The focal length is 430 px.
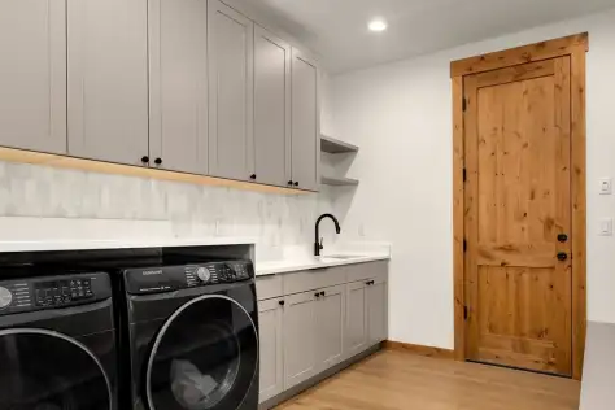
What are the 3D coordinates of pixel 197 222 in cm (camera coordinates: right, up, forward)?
(-73, -12, 299)

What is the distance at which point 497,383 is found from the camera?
9.45ft

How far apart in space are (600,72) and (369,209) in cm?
213

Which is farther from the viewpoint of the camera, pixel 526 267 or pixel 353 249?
pixel 353 249

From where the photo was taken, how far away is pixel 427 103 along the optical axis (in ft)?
12.1

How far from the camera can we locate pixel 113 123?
2157 mm

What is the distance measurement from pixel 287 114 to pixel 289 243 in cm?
115

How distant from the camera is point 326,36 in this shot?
3.49m

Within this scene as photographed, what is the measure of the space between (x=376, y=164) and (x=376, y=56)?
96cm

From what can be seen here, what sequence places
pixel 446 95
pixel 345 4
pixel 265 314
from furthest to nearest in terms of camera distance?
1. pixel 446 95
2. pixel 345 4
3. pixel 265 314

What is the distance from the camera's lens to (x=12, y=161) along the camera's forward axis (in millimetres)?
2149

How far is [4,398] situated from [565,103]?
3.53m

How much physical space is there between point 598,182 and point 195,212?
2.84 m

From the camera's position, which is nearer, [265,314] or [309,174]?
[265,314]

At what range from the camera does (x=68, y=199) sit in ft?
7.67

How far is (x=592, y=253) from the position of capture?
287cm

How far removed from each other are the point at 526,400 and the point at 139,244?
2.45 meters

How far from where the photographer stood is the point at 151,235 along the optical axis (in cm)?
269

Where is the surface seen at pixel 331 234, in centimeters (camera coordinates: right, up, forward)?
(25, -29, 423)

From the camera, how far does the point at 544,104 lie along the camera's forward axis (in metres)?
3.12

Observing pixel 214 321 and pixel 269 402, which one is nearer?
pixel 214 321

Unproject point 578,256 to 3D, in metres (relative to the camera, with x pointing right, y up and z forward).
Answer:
(1.96, -0.37, 2.91)

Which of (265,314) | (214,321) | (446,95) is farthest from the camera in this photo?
(446,95)
